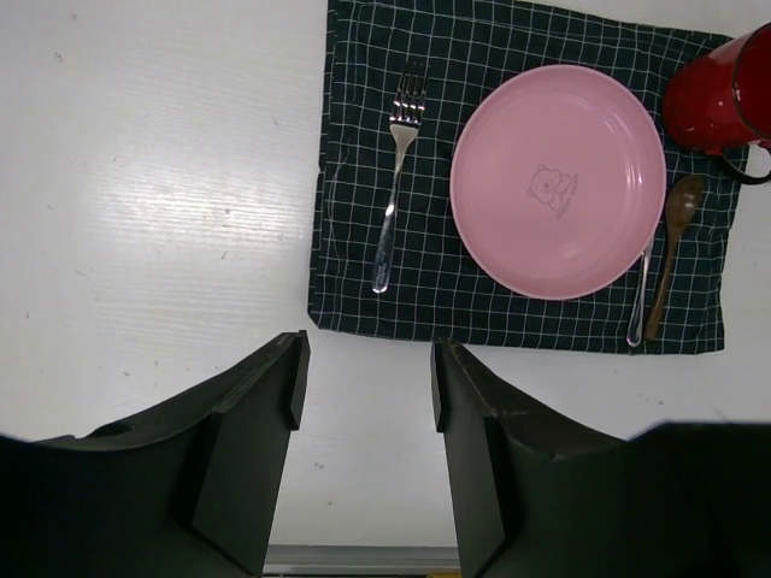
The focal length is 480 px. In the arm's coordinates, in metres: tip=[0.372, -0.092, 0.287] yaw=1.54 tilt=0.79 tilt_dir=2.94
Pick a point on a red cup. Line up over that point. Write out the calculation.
Red cup: at (718, 96)
Going straight down, the gripper lands at: (330, 279)
Gap right in the image ~ 0.303 m
Gap up in the image ~ 0.148 m
Image right, in the arm's axes = (cos(yaw), sin(yaw)) = (cos(1.54), sin(1.54)) = (0.031, 1.000)
Image up, in the arm's axes = (-sin(yaw), cos(yaw)) = (-1.000, 0.031)
Move = gap right * image right + gap up * image up = 0.303 * (0.031, 1.000) + 0.148 * (-1.000, 0.031) = (-0.139, 0.308) m
Target = tip + move = (0.372, -0.092) + (-0.139, 0.308) = (0.233, 0.216) m
Distance to move = sqrt((-0.139)**2 + 0.308**2) = 0.338 m
Lined up before the move (within 0.02 m)? 0.338 >= 0.02, so no
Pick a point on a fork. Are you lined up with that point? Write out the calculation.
Fork: at (405, 119)
Going straight down, the gripper lands at: (330, 279)
Gap right in the image ~ 0.063 m
Gap up in the image ~ 0.135 m
Image right, in the arm's axes = (cos(yaw), sin(yaw)) = (cos(1.54), sin(1.54)) = (0.031, 1.000)
Image up, in the arm's axes = (-sin(yaw), cos(yaw)) = (-1.000, 0.031)
Move = gap right * image right + gap up * image up = 0.063 * (0.031, 1.000) + 0.135 * (-1.000, 0.031) = (-0.133, 0.067) m
Target = tip + move = (0.372, -0.092) + (-0.133, 0.067) = (0.239, -0.025) m
Distance to move = sqrt((-0.133)**2 + 0.067**2) = 0.149 m
Lined up (within 0.02 m)? 0.149 >= 0.02, so no
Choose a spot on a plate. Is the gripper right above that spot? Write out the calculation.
Plate: at (558, 175)
Going straight down, the gripper lands at: (330, 279)
Gap right in the image ~ 0.206 m
Gap up in the image ~ 0.094 m
Image right, in the arm's axes = (cos(yaw), sin(yaw)) = (cos(1.54), sin(1.54)) = (0.031, 1.000)
Image up, in the arm's axes = (-sin(yaw), cos(yaw)) = (-1.000, 0.031)
Move = gap right * image right + gap up * image up = 0.206 * (0.031, 1.000) + 0.094 * (-1.000, 0.031) = (-0.088, 0.209) m
Target = tip + move = (0.372, -0.092) + (-0.088, 0.209) = (0.284, 0.117) m
Distance to move = sqrt((-0.088)**2 + 0.209**2) = 0.227 m
Lined up (within 0.02 m)? 0.227 >= 0.02, so no
